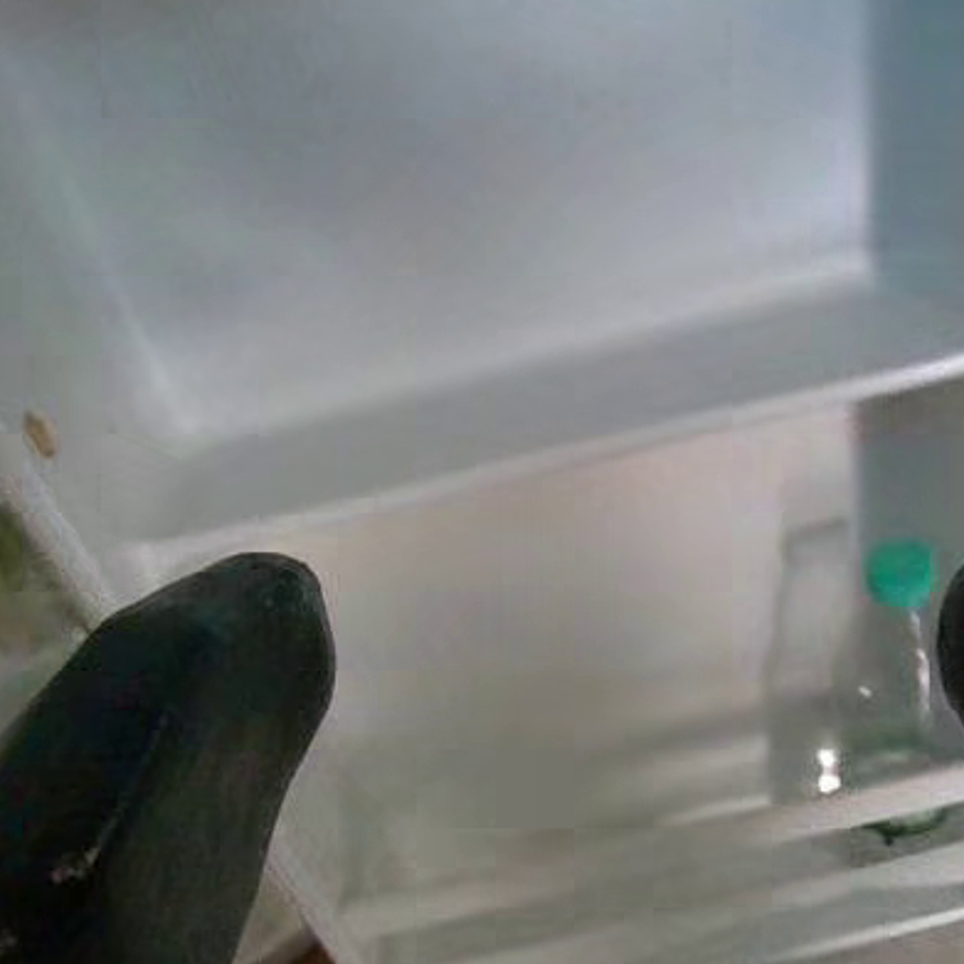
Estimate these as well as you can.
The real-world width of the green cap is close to 2.7 cm.
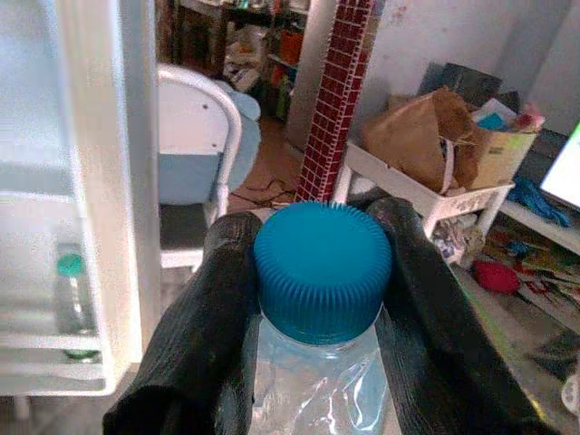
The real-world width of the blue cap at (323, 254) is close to 2.6 cm.
